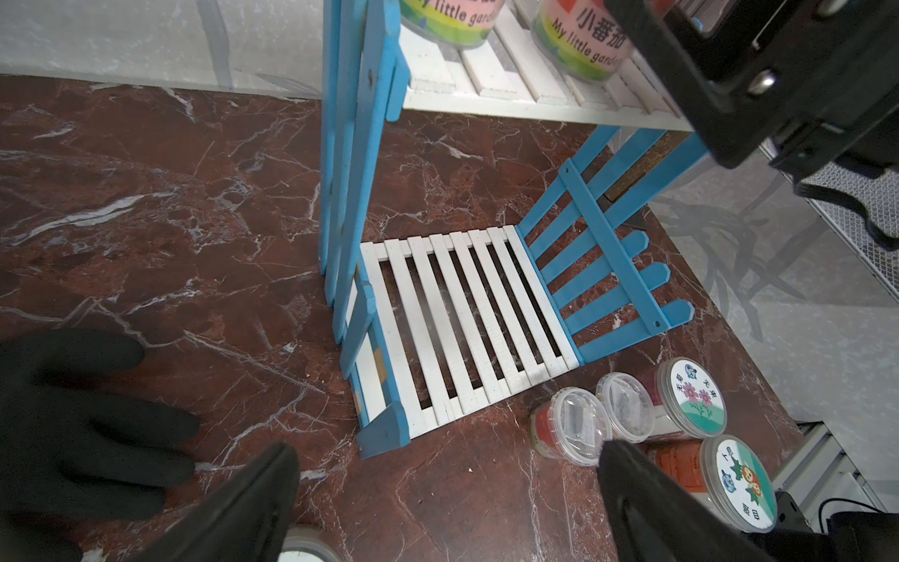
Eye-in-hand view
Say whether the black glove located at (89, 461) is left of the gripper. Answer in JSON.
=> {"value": true}
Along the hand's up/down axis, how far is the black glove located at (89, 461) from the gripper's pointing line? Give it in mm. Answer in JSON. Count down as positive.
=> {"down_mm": 117}
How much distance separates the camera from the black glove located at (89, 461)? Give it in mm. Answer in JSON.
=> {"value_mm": 219}
